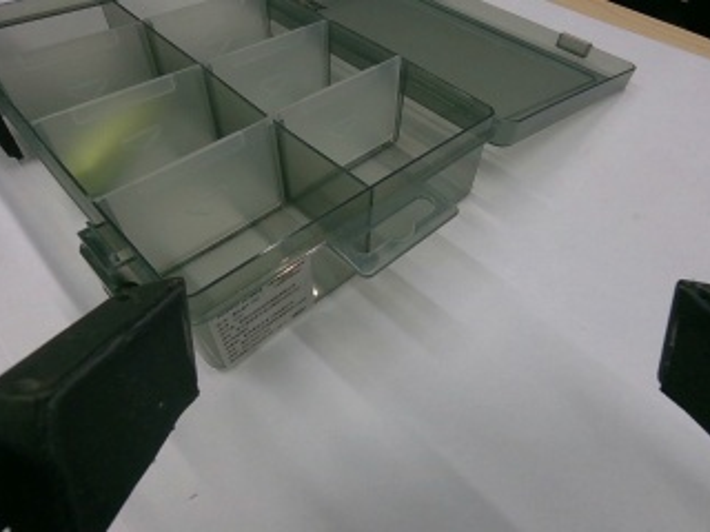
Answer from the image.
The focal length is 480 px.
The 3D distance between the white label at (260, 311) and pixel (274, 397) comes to 27 millimeters.
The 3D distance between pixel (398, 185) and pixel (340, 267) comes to 34 millimeters.
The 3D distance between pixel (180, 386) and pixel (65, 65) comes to 183 millimeters.
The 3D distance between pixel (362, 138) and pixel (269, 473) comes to 137 millimeters.
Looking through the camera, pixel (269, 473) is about 135 millimeters away.
